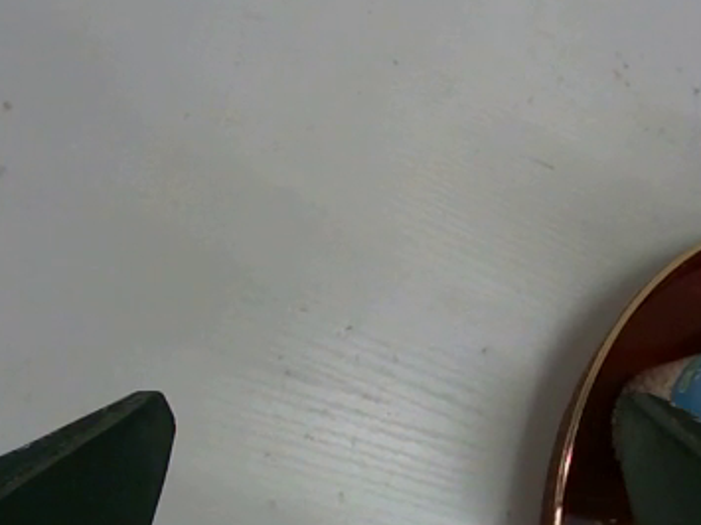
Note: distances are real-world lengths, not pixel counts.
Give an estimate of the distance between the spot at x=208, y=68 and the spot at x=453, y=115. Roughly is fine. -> 0.10 m.
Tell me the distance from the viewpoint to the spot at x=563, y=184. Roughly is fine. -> 0.33 m.
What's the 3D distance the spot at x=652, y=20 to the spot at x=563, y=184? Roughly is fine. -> 0.11 m.
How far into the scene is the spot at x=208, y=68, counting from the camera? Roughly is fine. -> 0.30 m.
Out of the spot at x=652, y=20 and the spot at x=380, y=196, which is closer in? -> The spot at x=380, y=196.
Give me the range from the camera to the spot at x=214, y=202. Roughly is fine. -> 0.29 m.
